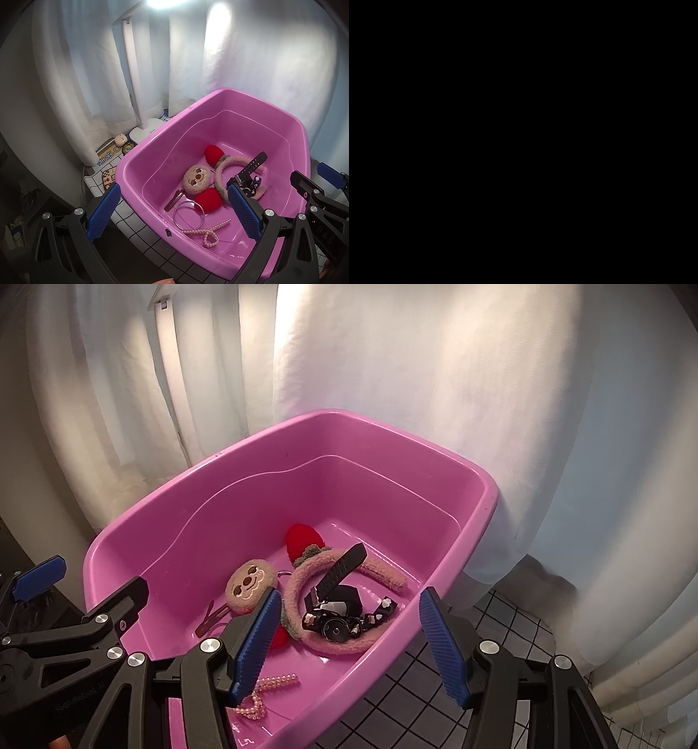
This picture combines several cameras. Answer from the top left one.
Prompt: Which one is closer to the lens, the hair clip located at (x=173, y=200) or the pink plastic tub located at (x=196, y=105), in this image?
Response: The pink plastic tub is in front.

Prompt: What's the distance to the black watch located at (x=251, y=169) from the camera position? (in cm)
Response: Close to 24.1 cm.

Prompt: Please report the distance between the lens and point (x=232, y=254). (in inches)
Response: That's 7.9 in.

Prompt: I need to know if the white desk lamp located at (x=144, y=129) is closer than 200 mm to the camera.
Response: Nope

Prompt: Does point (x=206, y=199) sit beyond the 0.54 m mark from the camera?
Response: Nope

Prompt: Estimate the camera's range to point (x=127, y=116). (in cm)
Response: Roughly 42.1 cm from the viewpoint.

